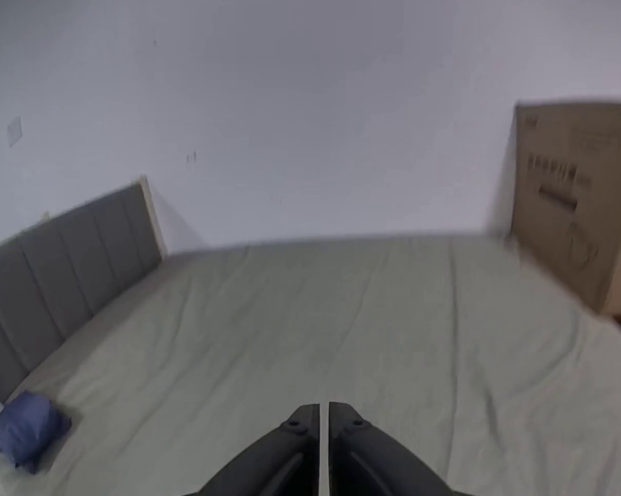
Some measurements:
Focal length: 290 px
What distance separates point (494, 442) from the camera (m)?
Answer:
0.284 meters
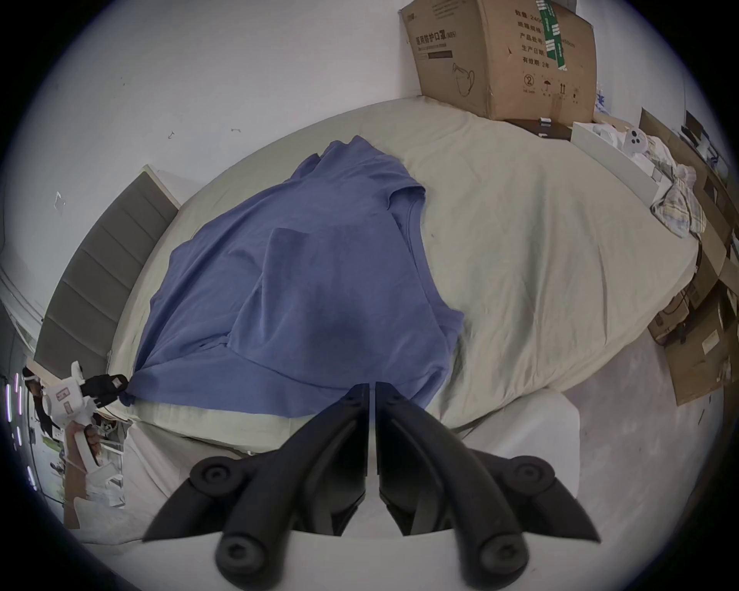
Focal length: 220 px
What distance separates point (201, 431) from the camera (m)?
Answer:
0.179 meters
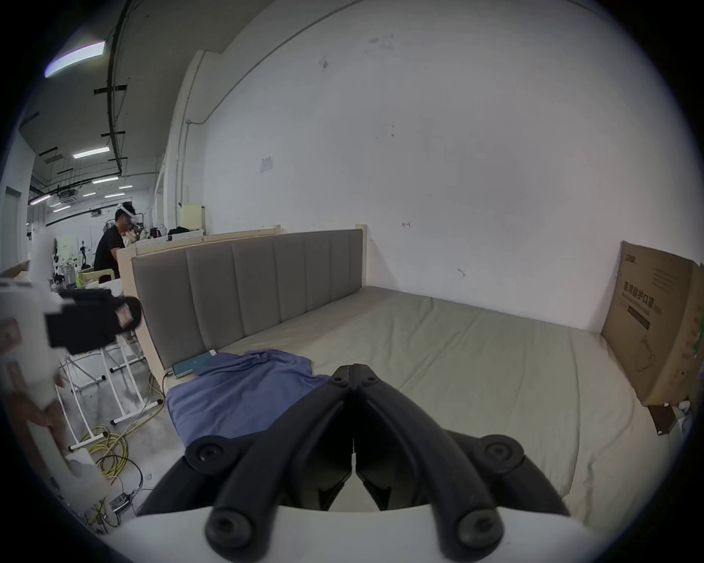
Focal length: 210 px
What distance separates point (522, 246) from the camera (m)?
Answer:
0.771 meters
